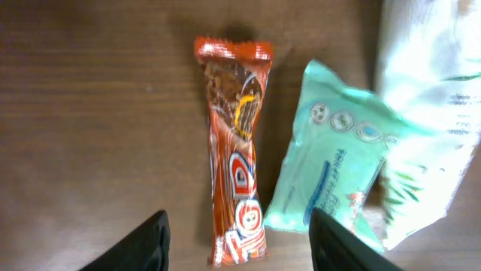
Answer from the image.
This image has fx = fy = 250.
<question>From the camera's view, which way should the crinkled teal snack pouch at (348, 129) be slid if it is meant to get closer to the long red-brown chocolate bar wrapper at (236, 63) sideways: right or left?</question>
<answer>left</answer>
<question>Suppose the long red-brown chocolate bar wrapper at (236, 63) is moved to where the crinkled teal snack pouch at (348, 129) now sits. Which way does it go in the image, right or left?</question>
<answer>right</answer>
<question>If paint floods the photo upward from the bottom, does the long red-brown chocolate bar wrapper at (236, 63) stay clear of it longer than the crinkled teal snack pouch at (348, 129)?</question>
<answer>yes</answer>
